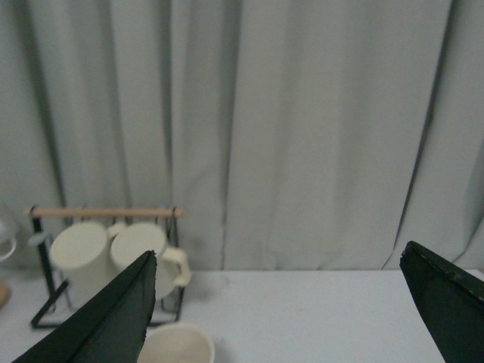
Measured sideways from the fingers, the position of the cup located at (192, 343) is 2.9 in left.
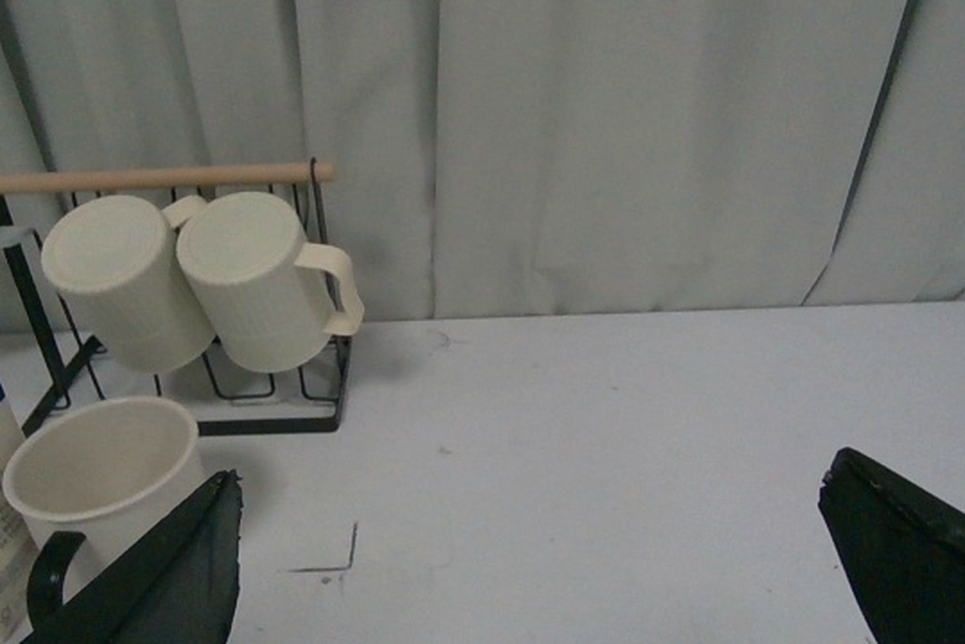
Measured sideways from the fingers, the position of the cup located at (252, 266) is 4.8 in left.
